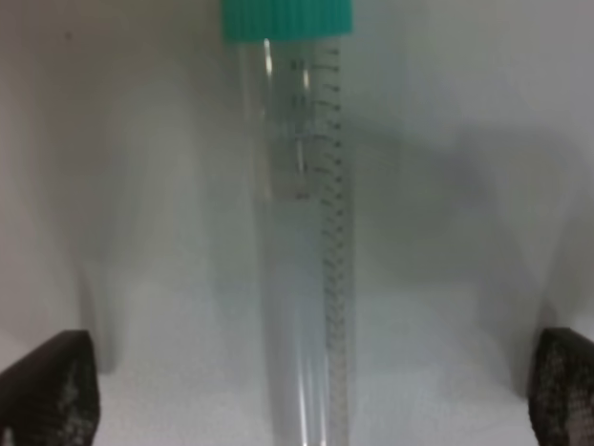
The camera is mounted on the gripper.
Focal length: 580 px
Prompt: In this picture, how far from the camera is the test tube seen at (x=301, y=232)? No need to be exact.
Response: About 13 centimetres

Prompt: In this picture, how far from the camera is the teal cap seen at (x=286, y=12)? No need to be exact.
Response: About 11 centimetres

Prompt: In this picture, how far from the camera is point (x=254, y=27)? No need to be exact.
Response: About 11 centimetres

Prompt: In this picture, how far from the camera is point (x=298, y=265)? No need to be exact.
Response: About 13 centimetres

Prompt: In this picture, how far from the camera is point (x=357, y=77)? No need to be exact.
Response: About 12 centimetres

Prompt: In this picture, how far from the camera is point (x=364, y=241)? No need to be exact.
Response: About 13 centimetres

